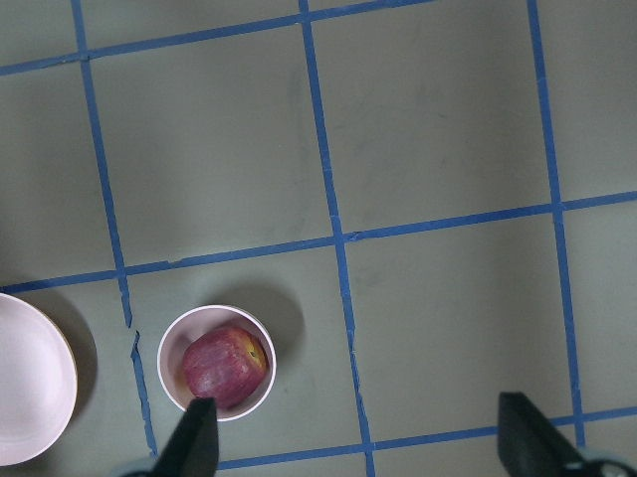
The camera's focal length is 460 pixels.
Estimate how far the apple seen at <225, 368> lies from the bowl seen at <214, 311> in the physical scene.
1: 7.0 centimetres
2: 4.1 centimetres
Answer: 1
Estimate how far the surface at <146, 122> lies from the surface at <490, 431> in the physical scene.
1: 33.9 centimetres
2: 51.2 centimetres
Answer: 2
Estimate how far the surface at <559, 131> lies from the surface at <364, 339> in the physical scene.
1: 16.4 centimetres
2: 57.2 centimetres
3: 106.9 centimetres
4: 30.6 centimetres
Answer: 4
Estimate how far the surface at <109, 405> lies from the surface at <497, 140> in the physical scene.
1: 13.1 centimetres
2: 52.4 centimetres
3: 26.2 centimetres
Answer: 2
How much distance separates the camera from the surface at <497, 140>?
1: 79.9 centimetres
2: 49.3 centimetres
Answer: 2
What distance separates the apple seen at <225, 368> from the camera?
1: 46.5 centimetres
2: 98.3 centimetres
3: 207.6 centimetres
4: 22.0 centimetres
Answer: 1
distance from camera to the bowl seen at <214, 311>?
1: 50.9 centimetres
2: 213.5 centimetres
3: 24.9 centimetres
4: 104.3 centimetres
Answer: 1
